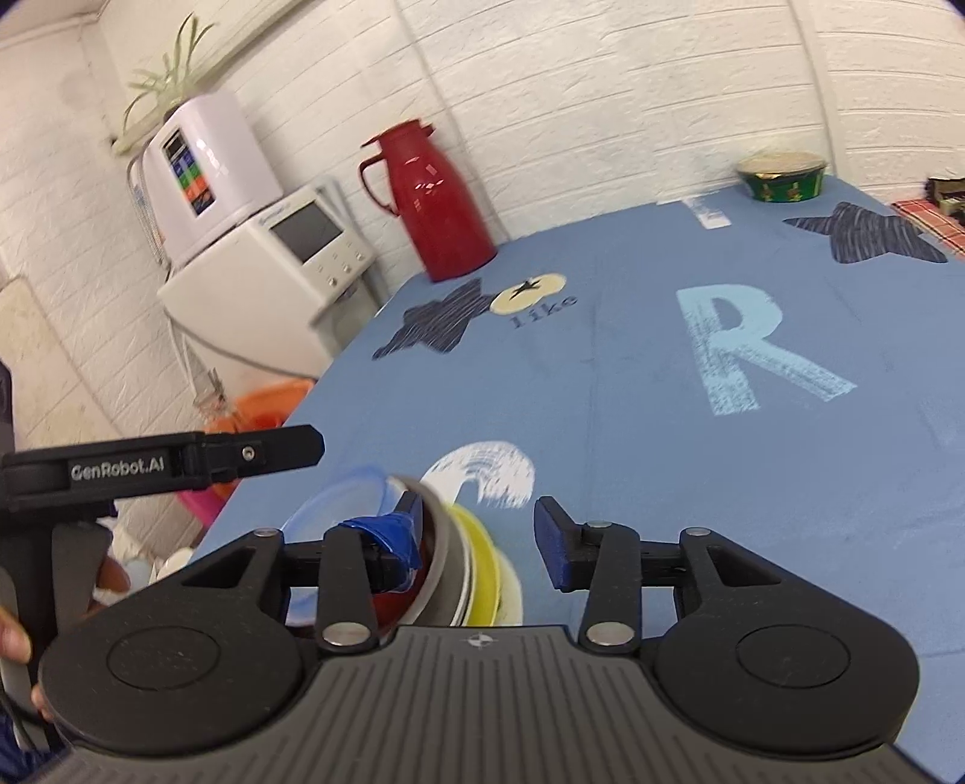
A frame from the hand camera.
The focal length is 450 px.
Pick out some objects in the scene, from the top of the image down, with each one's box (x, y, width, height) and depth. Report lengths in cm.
white water dispenser: [143, 91, 139, 180]; 65.8 cm
red pitcher: [359, 120, 137, 162]; 73.8 cm
green round tin: [736, 153, 91, 50]; 49.1 cm
orange plastic container: [204, 379, 111, 121]; 94.5 cm
gray bowl: [394, 477, 78, 150]; 20.4 cm
yellow bowl: [451, 504, 50, 123]; 22.5 cm

